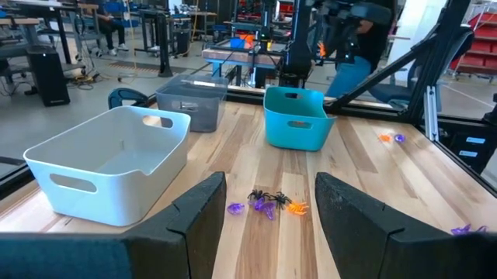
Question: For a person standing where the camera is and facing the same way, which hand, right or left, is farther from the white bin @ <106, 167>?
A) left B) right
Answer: B

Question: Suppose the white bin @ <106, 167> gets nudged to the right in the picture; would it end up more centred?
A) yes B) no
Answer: A

